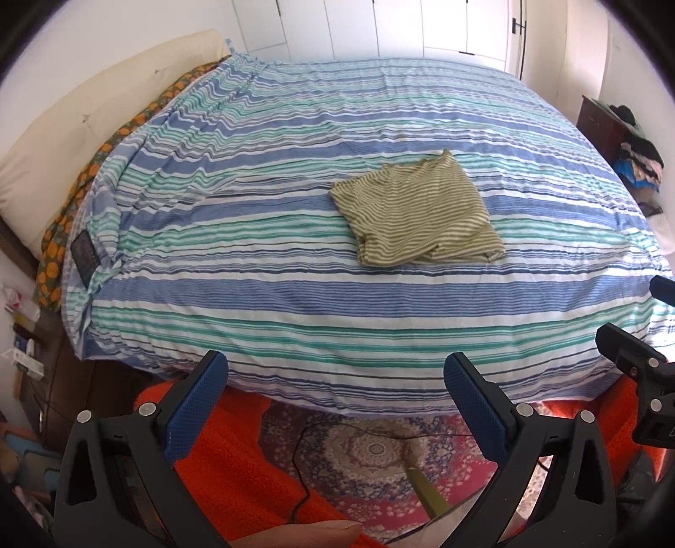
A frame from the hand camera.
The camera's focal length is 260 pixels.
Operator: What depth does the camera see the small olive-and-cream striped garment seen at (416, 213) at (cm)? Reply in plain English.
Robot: The small olive-and-cream striped garment seen at (416, 213) sits about 38.0 cm away.
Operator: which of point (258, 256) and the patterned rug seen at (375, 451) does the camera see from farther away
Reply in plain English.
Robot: I think the patterned rug seen at (375, 451).
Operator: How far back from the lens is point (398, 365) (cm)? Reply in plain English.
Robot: Roughly 27.3 cm.
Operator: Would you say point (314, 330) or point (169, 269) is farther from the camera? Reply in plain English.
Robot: Point (169, 269) is further away.
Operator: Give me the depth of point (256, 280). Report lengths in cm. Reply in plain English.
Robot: I'd say 34.6 cm.
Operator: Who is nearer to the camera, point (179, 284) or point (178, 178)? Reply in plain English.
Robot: Point (179, 284) is closer to the camera.
